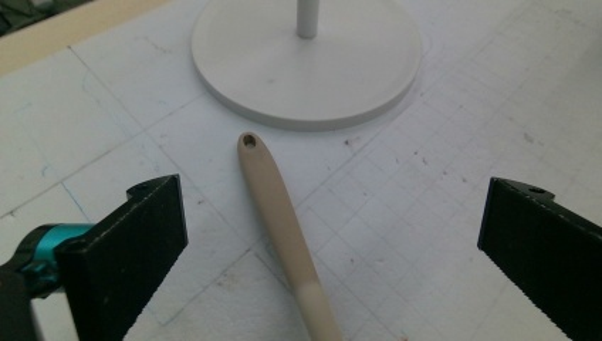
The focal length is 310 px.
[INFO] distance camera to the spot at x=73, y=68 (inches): 11
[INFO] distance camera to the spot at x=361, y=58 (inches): 11
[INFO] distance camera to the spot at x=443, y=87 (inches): 11
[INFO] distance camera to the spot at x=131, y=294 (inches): 3
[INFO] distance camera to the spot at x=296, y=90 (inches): 10
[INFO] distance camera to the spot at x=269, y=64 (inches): 10
